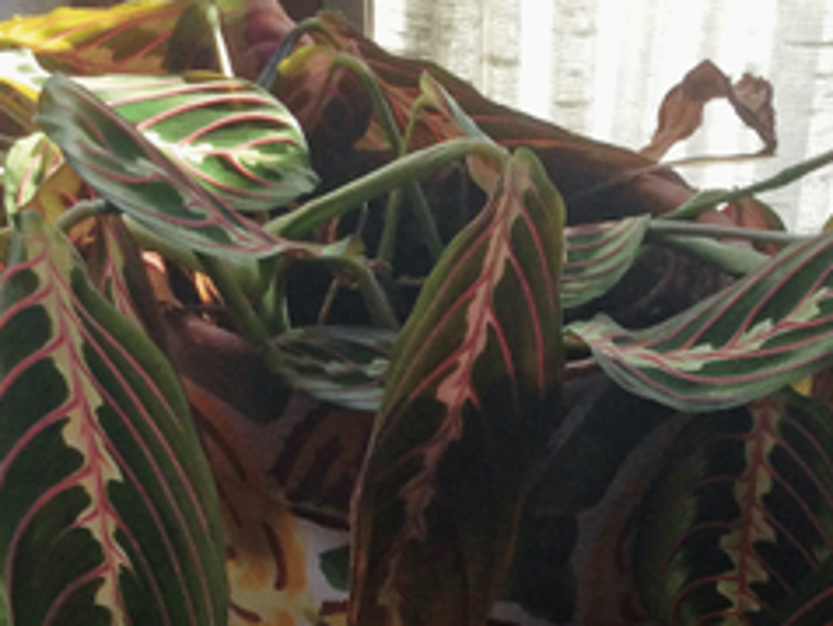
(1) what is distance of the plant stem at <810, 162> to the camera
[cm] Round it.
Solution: 57
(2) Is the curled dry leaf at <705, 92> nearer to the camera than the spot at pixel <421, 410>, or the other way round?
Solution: spot at pixel <421, 410>
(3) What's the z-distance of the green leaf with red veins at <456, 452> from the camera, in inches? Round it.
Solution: 18
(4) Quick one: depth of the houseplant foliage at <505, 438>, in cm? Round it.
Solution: 48
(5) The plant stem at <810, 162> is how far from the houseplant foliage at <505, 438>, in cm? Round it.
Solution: 15
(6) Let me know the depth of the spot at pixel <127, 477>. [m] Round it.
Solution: 0.48
